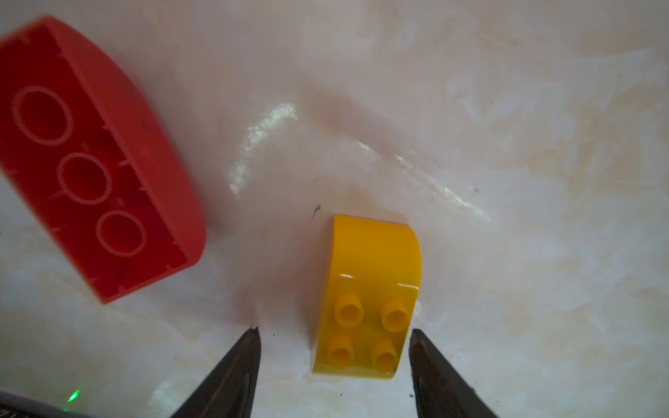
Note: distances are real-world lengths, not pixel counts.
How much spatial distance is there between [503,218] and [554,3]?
0.071m

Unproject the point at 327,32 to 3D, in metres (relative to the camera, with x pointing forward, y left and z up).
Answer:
(0.077, 0.002, 0.054)

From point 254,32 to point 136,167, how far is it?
5.1 centimetres

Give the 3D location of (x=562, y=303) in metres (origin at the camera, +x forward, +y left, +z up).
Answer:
(0.114, -0.106, -0.041)

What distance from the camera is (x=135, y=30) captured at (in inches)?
2.91

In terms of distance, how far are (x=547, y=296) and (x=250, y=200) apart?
0.450 feet

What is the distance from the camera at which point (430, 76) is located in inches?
3.25

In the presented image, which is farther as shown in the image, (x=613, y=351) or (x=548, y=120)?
(x=613, y=351)

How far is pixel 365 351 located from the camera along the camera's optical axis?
9.0 centimetres

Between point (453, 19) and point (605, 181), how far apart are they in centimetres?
8.7

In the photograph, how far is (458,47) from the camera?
0.081 m

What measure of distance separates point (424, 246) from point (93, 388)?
15.9 cm

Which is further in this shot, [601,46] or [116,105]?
[601,46]

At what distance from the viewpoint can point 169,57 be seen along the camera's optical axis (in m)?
0.076

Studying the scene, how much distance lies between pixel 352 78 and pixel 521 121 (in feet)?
0.212

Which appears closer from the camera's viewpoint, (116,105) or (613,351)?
(116,105)

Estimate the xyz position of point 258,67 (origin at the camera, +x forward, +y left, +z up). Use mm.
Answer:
(79, 25, 44)

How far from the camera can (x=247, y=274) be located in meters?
0.100

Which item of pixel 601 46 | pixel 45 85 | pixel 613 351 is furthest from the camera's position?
pixel 613 351

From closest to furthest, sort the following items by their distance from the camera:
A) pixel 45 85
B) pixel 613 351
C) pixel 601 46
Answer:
pixel 45 85, pixel 601 46, pixel 613 351

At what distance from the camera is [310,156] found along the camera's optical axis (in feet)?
0.289

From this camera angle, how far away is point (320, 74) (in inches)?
3.17

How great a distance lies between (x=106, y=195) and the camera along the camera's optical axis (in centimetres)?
6.6
